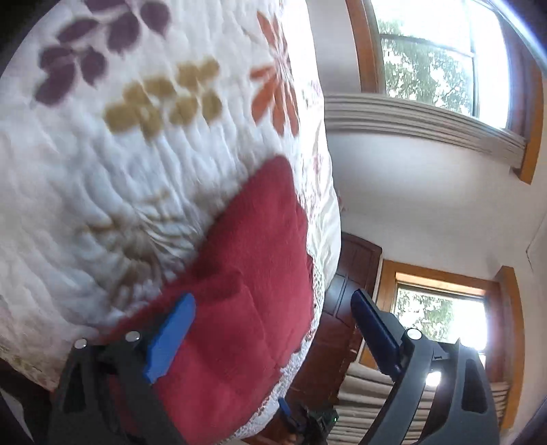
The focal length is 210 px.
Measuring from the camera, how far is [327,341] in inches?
47.50

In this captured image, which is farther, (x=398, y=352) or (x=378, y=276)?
(x=378, y=276)

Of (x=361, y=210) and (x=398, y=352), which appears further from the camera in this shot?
(x=361, y=210)

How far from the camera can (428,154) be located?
129.8cm

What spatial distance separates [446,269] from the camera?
4.967 ft

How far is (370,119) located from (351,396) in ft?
6.361

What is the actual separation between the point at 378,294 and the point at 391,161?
3.705 ft

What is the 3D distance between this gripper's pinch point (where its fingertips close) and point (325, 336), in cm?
132.6

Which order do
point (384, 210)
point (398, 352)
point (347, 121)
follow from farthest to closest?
point (384, 210) > point (347, 121) > point (398, 352)

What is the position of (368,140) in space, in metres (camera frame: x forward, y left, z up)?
(1.525, -0.804, 0.756)

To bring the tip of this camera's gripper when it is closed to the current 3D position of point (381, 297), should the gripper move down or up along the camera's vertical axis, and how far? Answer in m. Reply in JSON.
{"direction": "down", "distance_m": 0.486}

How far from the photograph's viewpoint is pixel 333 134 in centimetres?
164.5

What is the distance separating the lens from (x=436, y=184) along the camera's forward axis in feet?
4.707

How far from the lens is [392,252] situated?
5.631 feet

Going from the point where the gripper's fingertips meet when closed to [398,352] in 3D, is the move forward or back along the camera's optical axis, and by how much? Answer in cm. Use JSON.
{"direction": "back", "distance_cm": 6.6}

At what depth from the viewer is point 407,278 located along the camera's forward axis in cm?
156.5

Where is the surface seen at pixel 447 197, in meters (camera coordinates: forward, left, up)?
(1.437, -1.623, 0.307)

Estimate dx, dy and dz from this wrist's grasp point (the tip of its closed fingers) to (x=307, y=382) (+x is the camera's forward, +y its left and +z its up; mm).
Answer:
(895, -215, -887)

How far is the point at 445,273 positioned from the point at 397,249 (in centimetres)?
59.4

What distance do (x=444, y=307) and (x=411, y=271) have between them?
0.524 meters

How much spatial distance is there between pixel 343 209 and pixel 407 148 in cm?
98.2

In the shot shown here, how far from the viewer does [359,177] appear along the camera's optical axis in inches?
72.01

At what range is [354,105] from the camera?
134.0 centimetres

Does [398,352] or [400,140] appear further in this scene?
[400,140]

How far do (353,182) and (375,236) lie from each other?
55.5 centimetres

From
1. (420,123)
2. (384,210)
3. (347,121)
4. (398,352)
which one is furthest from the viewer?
(384,210)

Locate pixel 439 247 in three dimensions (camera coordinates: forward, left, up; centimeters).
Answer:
(168.1, -174.3, -17.7)
